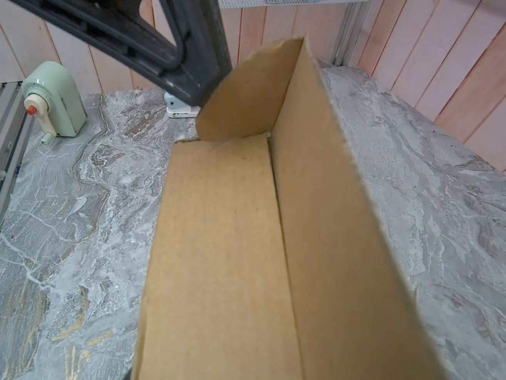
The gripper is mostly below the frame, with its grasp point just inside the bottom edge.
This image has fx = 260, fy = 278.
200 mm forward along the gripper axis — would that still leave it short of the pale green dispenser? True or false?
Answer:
True.
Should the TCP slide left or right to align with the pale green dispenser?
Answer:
left
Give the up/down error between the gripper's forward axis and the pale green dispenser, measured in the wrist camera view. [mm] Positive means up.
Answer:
67
